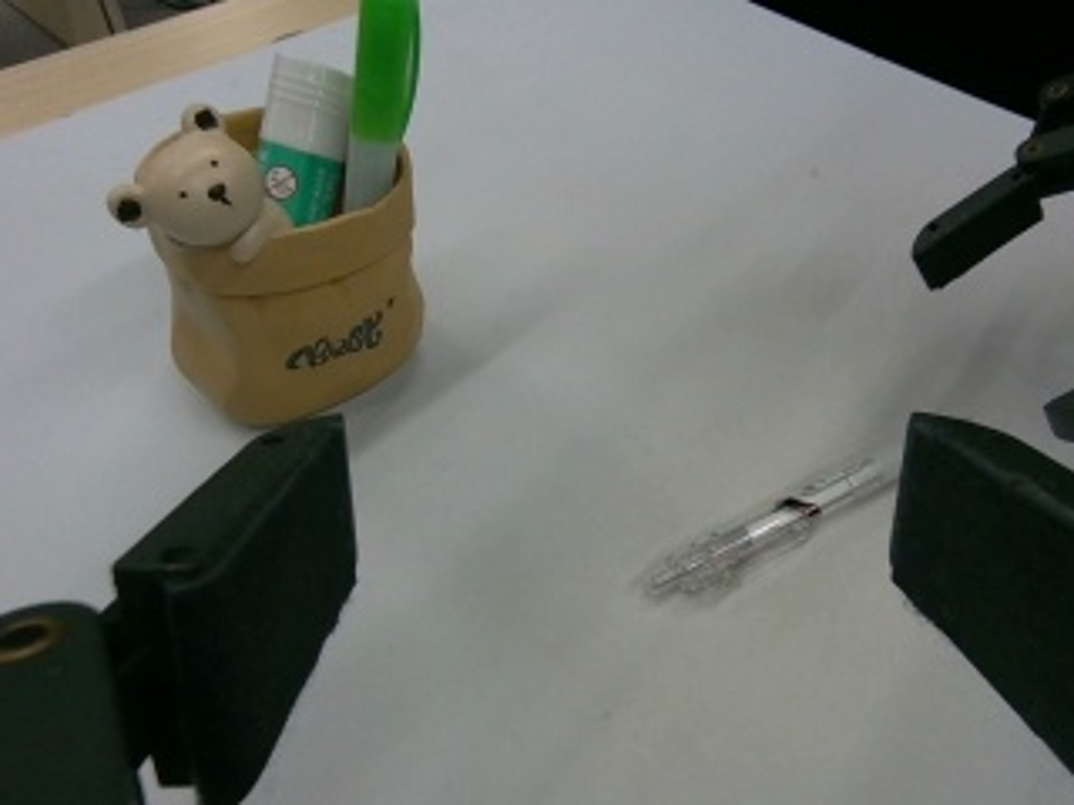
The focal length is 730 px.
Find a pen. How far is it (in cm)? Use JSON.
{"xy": [387, 38], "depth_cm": 18.7}
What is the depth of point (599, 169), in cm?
36.3
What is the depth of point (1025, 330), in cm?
32.4
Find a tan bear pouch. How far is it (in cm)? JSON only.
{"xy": [297, 327], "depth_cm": 21.6}
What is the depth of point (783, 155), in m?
0.391
